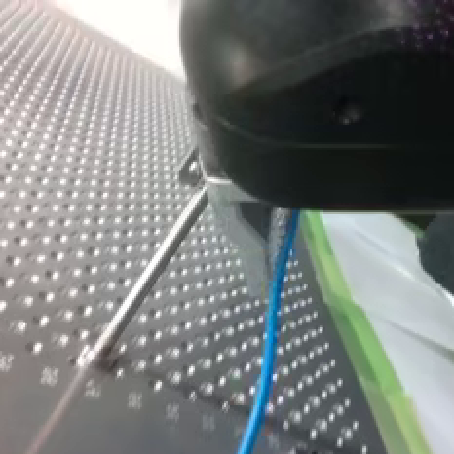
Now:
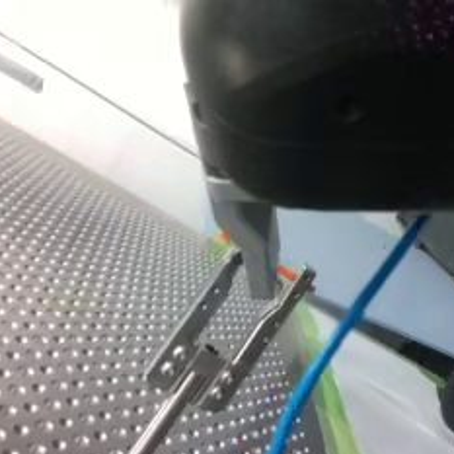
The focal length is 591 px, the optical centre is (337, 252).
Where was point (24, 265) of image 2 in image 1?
[33, 107]
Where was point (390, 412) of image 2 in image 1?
[372, 253]
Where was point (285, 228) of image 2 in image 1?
hidden
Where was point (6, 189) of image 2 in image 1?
[2, 35]
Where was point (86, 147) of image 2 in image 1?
out of view
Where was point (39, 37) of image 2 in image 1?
out of view
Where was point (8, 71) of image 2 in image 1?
out of view
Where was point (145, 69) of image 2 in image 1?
out of view
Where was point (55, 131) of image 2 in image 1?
out of view
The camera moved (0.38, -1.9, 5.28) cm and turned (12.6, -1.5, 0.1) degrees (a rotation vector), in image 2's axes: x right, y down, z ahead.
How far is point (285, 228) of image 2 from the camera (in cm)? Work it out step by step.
Same point in image 1: hidden, so can't triangulate
Estimated depth ≈ 110.9 cm
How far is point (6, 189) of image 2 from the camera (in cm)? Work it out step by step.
Same point in image 1: (2, 35)
Lens distortion: small
Corrected for the turn = (2, 35) rotated by (-12.6, 1.5, -0.1) degrees = (39, 176)
Shift in x = 39 - 6 = 33 px
Pixels from centre = 39 - 337 = -298 px
Depth = (focal length × move right - pixels from centre × move ahead) / shift = (591 × 0.38 - (-298) × 5.28) / 33 = (224.58 - (-1573.44)) / 33 = 1798.02 / 33 = 54.5 cm
